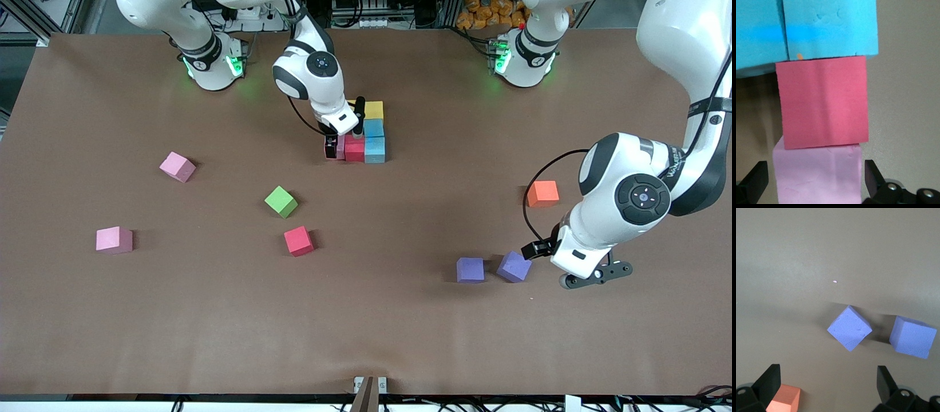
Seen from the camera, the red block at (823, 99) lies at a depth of 10.9 centimetres.
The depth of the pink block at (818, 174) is 11.6 centimetres.
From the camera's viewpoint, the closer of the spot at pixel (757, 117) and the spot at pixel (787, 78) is the spot at pixel (787, 78).
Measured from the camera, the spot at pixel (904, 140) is 18.6 centimetres away.
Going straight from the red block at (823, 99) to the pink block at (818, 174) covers 5.4 centimetres.
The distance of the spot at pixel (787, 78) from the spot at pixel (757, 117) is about 8.7 centimetres.
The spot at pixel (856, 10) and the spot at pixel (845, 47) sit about 2.4 centimetres from each other.
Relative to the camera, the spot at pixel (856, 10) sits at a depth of 10.4 centimetres.
